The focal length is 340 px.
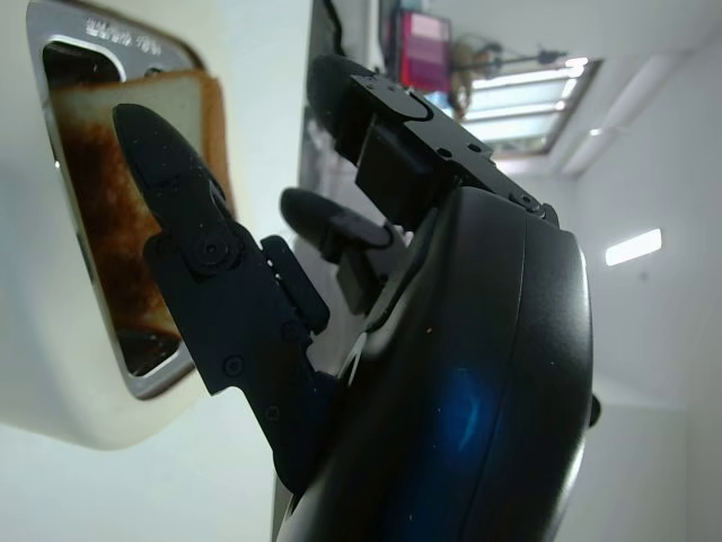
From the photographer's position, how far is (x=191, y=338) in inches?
2.87

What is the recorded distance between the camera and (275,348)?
0.234ft

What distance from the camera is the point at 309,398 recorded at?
0.068m

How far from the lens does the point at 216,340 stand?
0.073 meters

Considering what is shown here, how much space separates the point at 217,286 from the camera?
0.076m

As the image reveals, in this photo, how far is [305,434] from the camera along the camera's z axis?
0.066 m

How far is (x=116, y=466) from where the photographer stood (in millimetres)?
287

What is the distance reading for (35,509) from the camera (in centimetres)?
22.6

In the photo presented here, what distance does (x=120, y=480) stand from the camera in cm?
29.0
